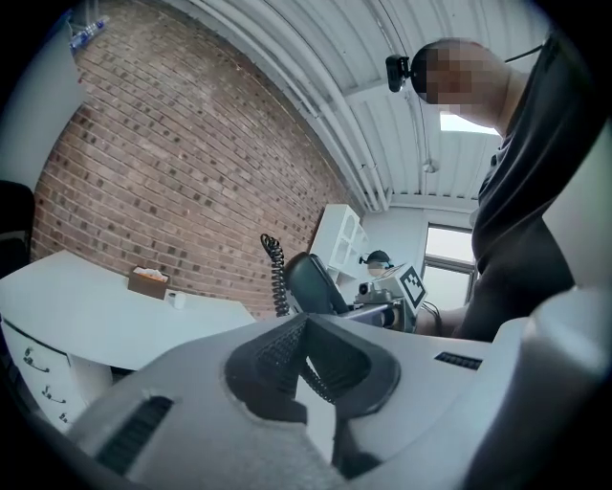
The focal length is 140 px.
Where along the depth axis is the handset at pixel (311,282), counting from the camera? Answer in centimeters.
Approximately 17.0 cm.

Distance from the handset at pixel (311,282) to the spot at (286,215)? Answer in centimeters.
Approximately 118.2 cm.

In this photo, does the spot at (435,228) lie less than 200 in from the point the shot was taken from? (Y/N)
Y.

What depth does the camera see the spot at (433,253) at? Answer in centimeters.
Approximately 193.0 cm.

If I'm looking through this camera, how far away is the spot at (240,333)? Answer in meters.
Approximately 0.072 m.

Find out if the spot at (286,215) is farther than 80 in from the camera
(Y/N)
N.

